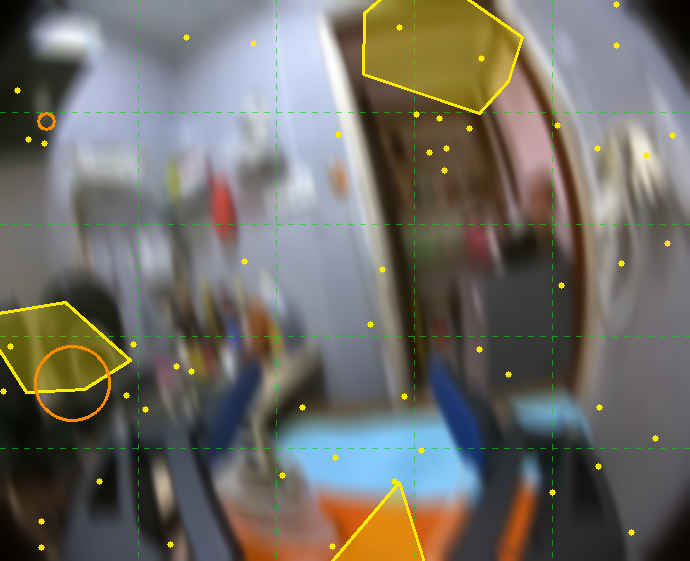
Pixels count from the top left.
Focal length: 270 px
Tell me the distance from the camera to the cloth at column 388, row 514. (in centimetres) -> Approx. 22.8 cm
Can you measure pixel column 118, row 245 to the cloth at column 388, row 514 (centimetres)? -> Approx. 102.0 cm
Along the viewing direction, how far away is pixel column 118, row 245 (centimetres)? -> Approx. 65.9 cm
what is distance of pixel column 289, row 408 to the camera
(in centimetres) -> Approx. 92.9 cm
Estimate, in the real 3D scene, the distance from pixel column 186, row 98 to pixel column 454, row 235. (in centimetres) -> Approx. 191.2 cm
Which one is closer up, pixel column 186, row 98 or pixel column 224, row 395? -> Pixel column 224, row 395
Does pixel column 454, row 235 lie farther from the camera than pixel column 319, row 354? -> Yes
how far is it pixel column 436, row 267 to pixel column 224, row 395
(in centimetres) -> Approx. 197.2 cm
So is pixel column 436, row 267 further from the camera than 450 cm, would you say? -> No
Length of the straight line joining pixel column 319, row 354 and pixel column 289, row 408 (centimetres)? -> Approx. 29.3 cm
